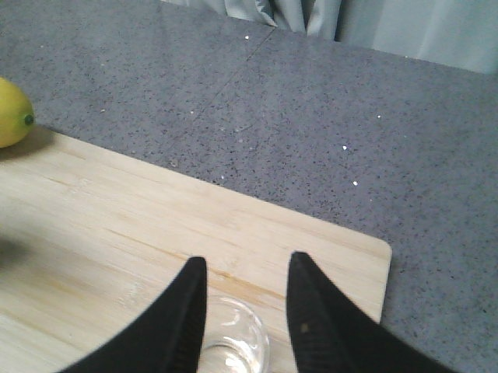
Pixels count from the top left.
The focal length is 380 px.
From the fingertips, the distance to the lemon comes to 11.0 inches.
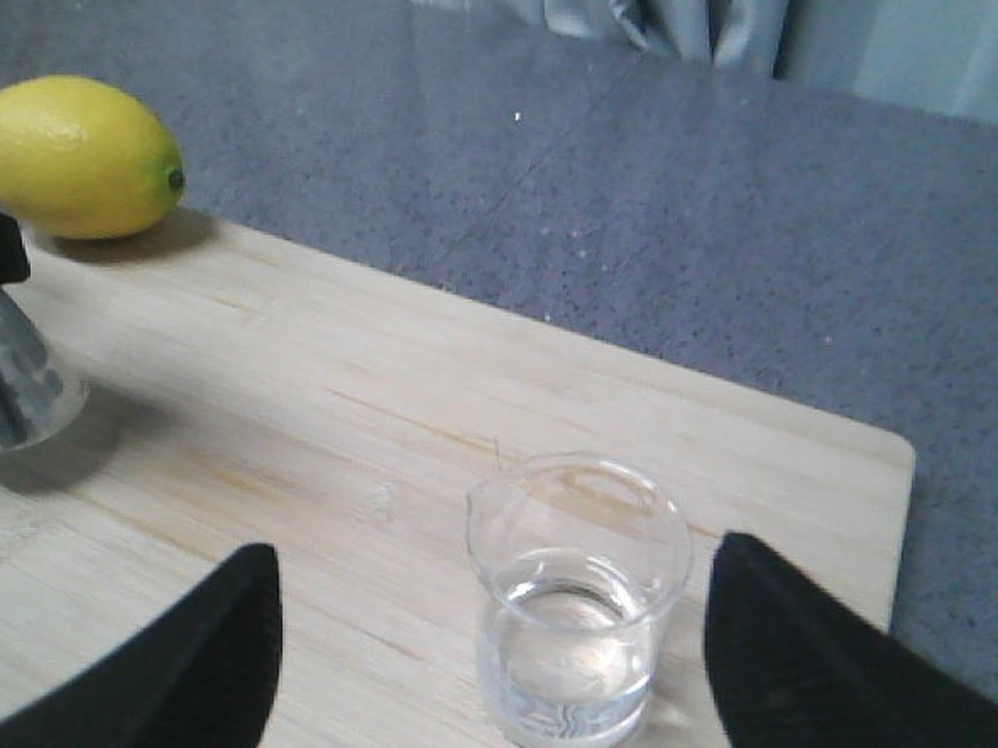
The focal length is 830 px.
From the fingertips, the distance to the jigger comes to 7.6 inches.
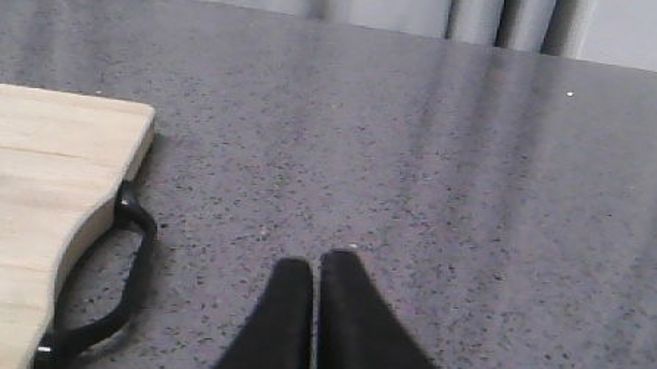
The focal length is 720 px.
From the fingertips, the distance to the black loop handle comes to 5.1 inches.
